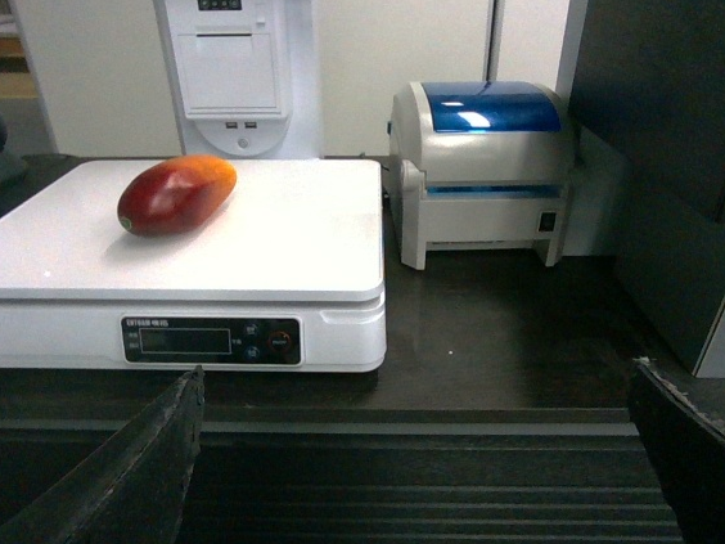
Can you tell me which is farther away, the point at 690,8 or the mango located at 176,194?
The mango located at 176,194 is the farther one.

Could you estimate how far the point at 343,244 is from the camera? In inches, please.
The point at 343,244 sits about 16.7 in away.

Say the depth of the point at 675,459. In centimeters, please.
8.5 cm.

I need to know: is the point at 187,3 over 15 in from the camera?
yes

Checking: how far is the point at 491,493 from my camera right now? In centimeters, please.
42.9 cm.

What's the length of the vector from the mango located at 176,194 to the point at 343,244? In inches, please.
About 5.5 in.

